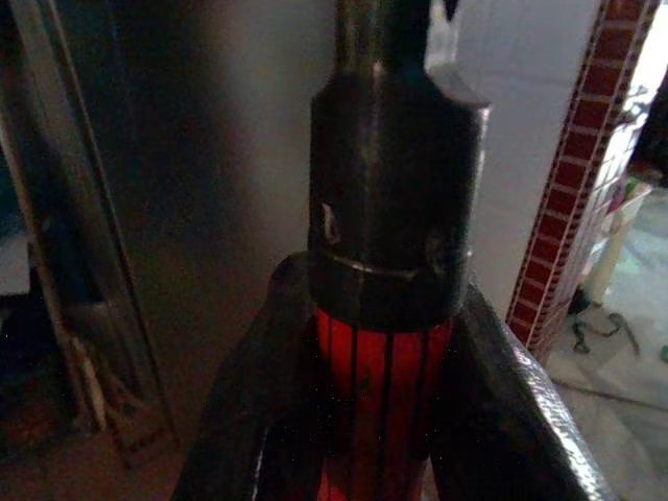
front-most of the spot at pixel (123, 289), the spot at pixel (328, 426) = The spot at pixel (328, 426)
the spot at pixel (315, 104)/the spot at pixel (545, 215) closer to camera = The spot at pixel (315, 104)
the spot at pixel (115, 104) behind the spot at pixel (355, 246) (depth) = 44.3 centimeters
depth of the spot at pixel (31, 351) = 74.9 centimeters
